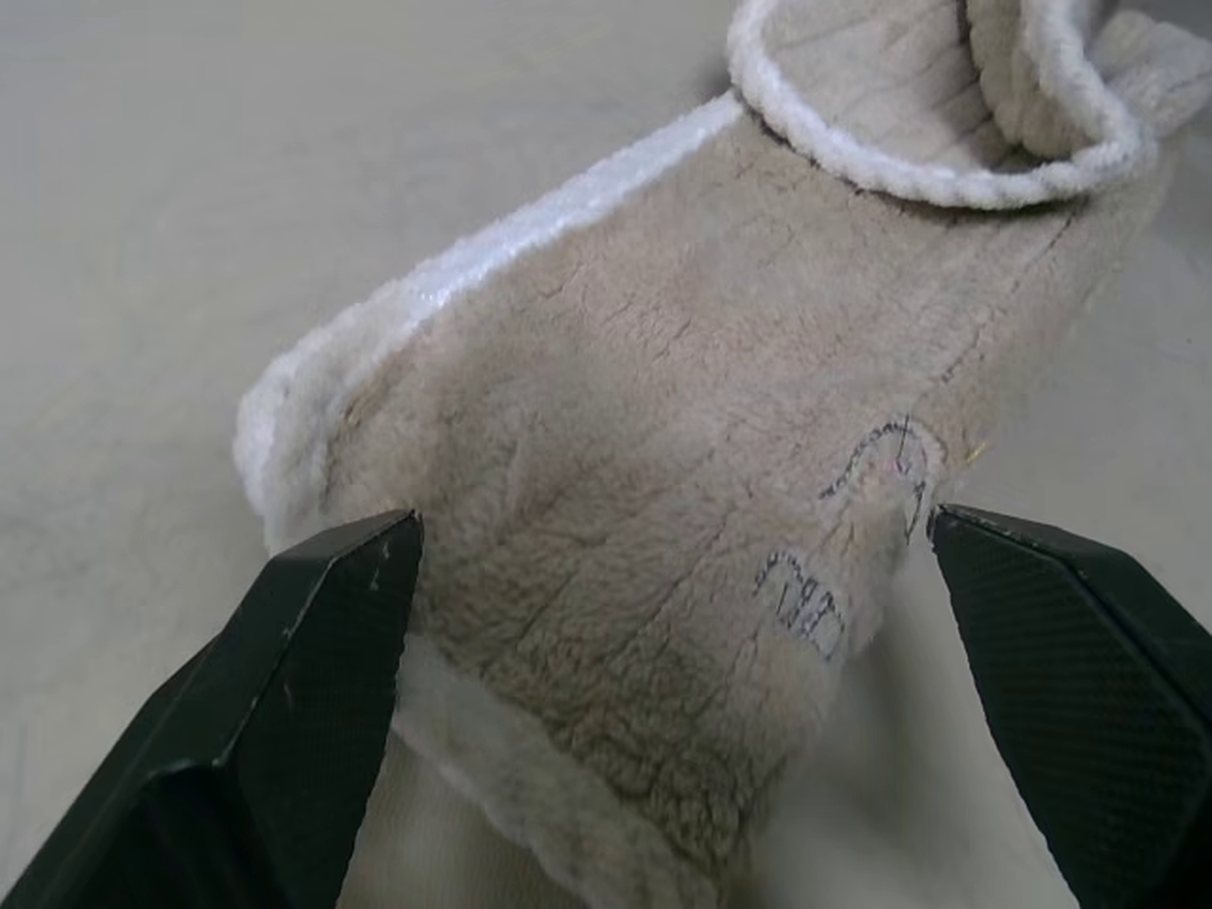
From what you can see on screen, is the small printed logo up or down from the fluffy towel seen at (x=675, y=406)?
down
Does the small printed logo need moving right or left to be centred horizontally in the frame?
left
